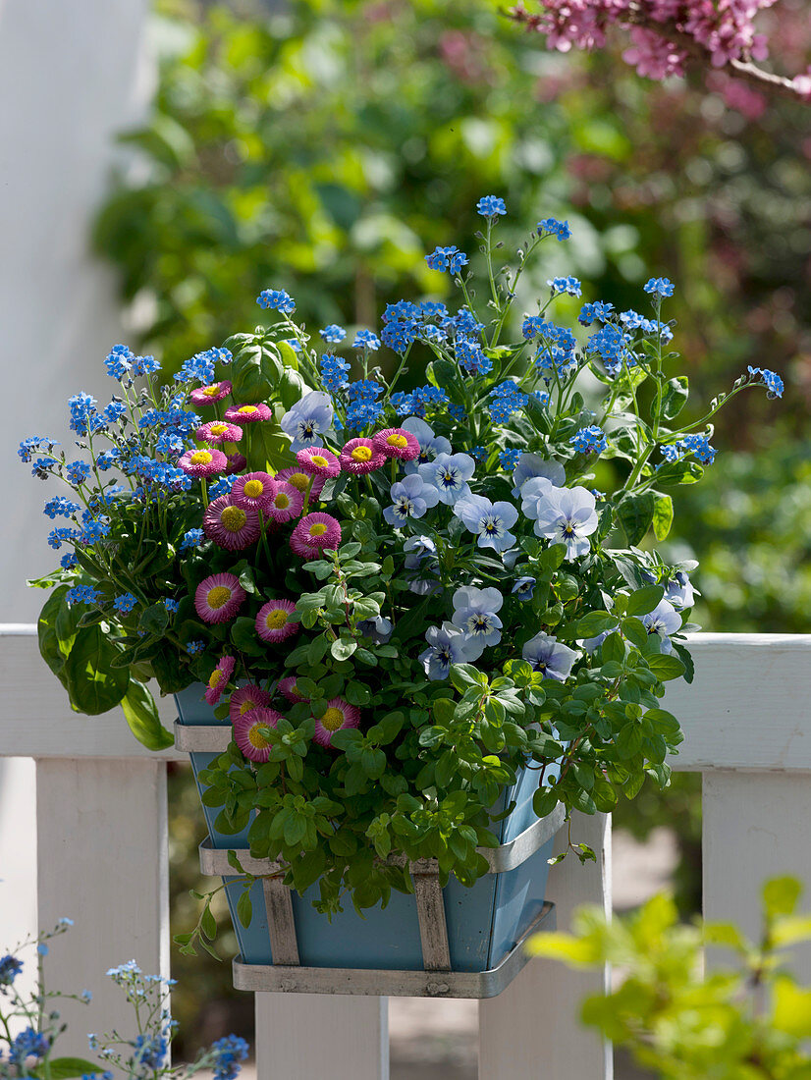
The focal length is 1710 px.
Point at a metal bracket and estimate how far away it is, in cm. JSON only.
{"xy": [391, 979], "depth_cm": 97.6}
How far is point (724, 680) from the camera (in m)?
1.06
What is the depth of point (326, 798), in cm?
91.5
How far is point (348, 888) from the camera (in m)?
0.94
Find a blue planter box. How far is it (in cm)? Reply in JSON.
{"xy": [399, 921], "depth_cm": 97.8}
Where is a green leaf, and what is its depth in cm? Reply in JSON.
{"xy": [94, 673], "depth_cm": 100.4}
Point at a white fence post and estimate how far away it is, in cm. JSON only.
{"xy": [101, 882], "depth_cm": 114.1}
